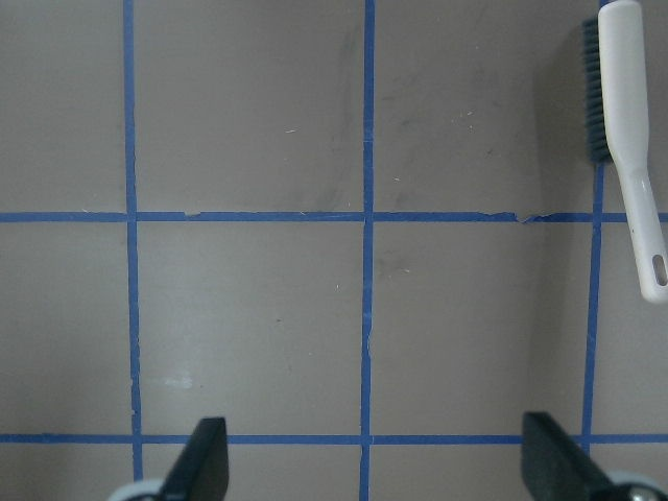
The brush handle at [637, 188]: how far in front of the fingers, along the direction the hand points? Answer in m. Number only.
0.292
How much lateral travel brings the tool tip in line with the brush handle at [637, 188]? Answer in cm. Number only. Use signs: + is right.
25.9
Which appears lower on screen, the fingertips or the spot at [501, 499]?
the spot at [501, 499]
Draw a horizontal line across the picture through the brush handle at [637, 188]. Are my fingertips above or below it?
below
